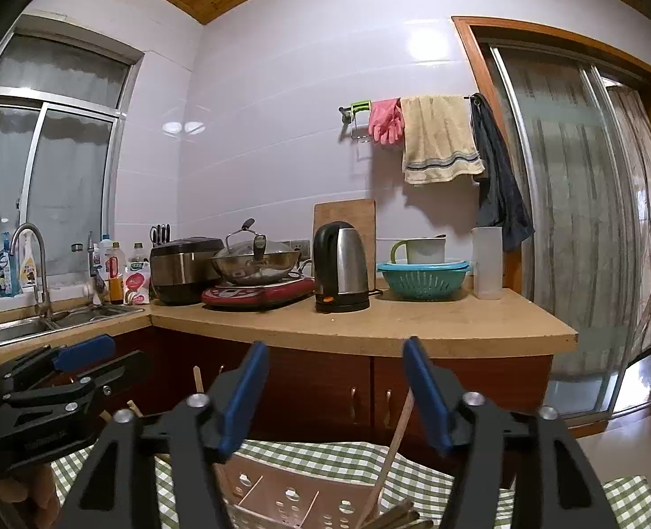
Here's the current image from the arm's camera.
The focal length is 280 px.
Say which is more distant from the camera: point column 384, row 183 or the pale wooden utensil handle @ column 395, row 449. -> It would be point column 384, row 183.
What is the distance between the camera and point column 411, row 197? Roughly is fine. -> Approximately 100 cm.
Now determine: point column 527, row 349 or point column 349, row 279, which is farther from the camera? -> That would be point column 349, row 279.
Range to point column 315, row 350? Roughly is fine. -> Roughly 53 cm from the viewpoint.
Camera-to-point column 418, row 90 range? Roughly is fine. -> 95 cm.
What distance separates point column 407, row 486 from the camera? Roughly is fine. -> It's 34 cm away.
